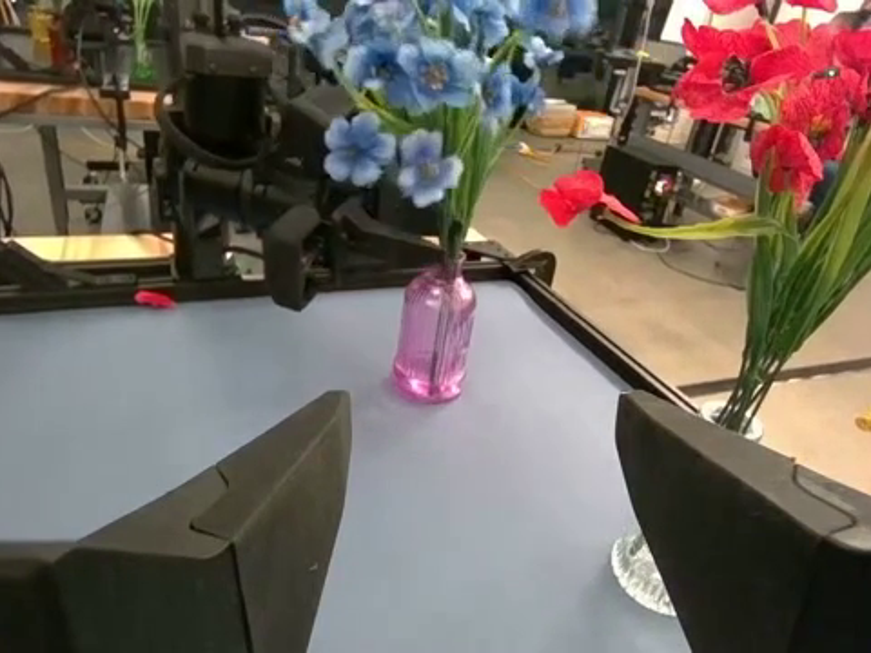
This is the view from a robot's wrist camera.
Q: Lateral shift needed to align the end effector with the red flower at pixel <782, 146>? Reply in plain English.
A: Taken left-right from the claw, the red flower at pixel <782, 146> is located 3.9 inches right.
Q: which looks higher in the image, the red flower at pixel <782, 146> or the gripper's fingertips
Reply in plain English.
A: In the image, the red flower at pixel <782, 146> appears higher than the gripper's fingertips.
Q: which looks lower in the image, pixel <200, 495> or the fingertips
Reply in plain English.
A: In the image, pixel <200, 495> appears lower than the fingertips.
